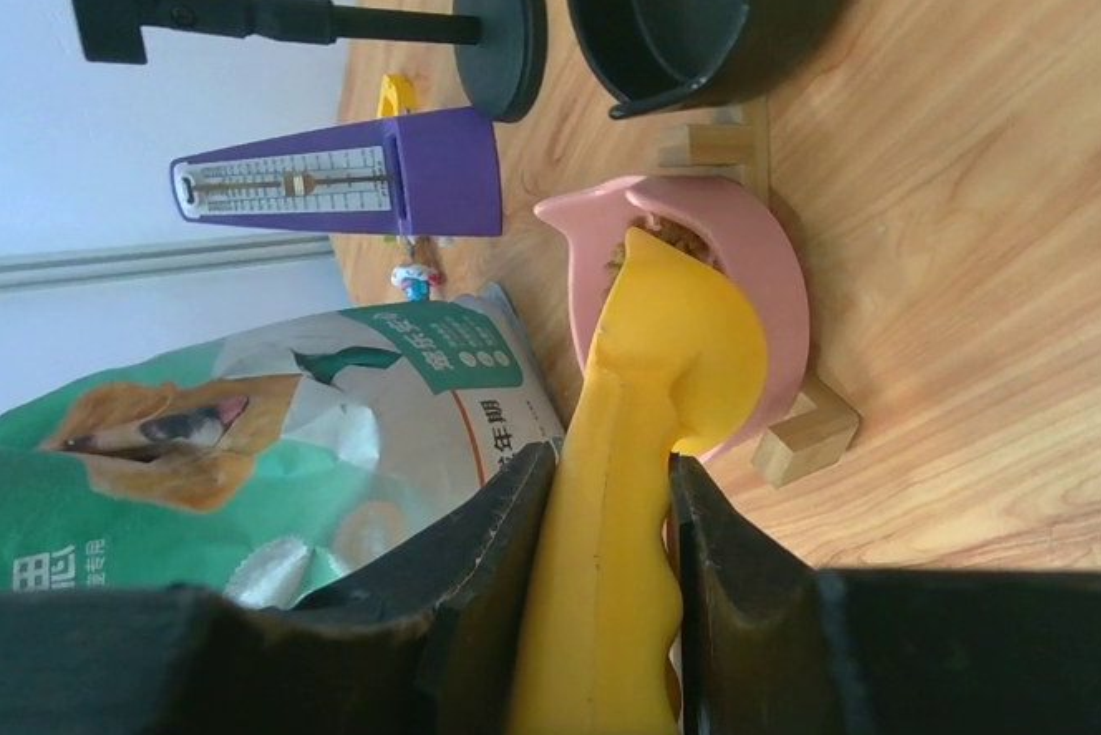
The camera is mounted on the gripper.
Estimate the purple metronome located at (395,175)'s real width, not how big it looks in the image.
0.069 meters
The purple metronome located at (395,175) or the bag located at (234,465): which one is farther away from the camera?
The purple metronome
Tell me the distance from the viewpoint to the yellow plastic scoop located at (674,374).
0.174 meters
